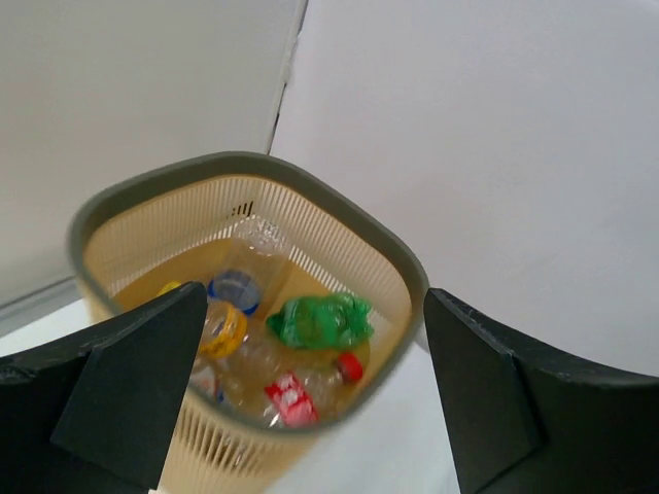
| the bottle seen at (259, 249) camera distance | 48 centimetres |
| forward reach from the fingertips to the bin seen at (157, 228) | 17 centimetres |
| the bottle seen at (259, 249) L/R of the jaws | left |
